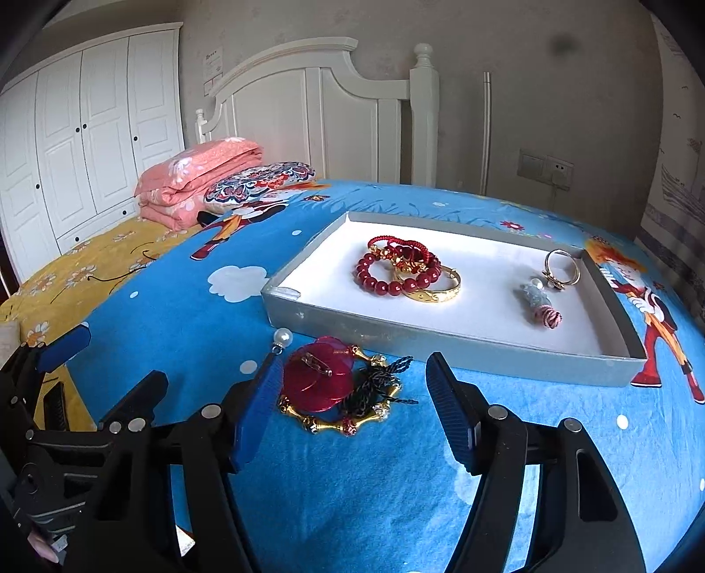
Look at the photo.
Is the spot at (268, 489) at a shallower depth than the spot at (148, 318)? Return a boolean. True
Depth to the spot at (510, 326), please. 0.187 m from the camera.
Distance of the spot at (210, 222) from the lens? I'd say 0.757 m.
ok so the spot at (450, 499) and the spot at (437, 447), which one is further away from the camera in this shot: That's the spot at (437, 447).
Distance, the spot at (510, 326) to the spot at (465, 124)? About 0.761 m apart.
